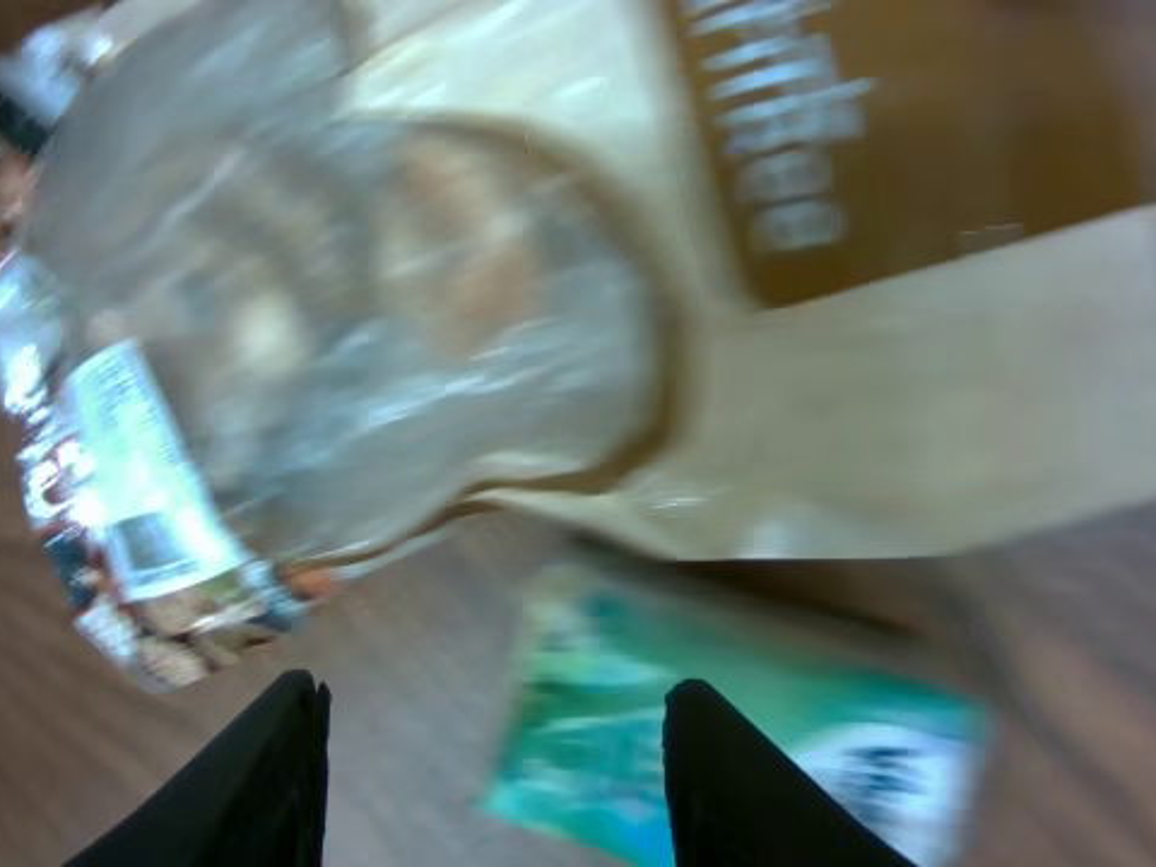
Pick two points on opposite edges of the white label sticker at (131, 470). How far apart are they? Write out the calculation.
Actual span ≈ 4.9 cm
Edge pixels: (78, 369), (192, 584)
Span in the image = √((192 - 78)² + (584 - 369)²) = 243 px
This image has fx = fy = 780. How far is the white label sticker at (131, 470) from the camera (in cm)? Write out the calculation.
Depth = focal length × actual span / span in the image = 780 × 4.9 / 243 = 15.7 cm
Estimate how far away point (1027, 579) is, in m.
0.136
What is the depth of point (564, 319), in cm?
13.6
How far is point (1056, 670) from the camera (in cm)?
13.6
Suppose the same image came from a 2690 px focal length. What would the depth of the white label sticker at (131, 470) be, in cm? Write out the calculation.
Depth = focal length × actual span / span in the image = 2690 × 4.9 / 243 = 54.2 cm
